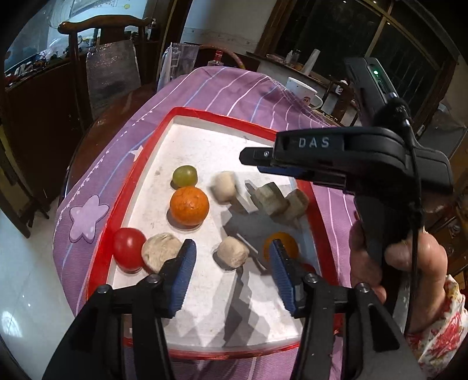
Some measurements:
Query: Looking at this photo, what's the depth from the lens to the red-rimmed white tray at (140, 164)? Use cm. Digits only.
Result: 16.8
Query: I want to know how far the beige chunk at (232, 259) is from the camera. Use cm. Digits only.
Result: 13.6
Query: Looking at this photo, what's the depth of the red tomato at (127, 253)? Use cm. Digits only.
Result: 11.1
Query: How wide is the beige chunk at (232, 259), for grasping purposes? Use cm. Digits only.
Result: 2.6
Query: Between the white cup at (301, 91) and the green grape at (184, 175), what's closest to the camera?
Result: green grape
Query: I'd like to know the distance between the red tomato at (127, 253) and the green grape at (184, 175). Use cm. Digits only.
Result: 9.6
